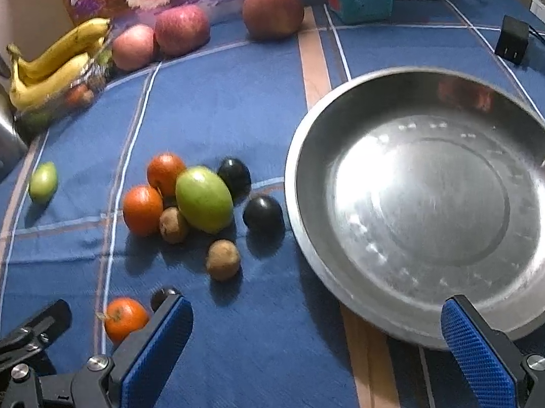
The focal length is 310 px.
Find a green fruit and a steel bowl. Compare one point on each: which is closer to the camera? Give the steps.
Green fruit: at (202, 194), depth ≈ 20.9 cm
Steel bowl: at (427, 188), depth ≈ 23.3 cm
Depths: 20.9 < 23.3
Answer: green fruit
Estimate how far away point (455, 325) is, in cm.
9.7
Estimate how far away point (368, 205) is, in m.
0.23
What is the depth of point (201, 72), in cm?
33.3
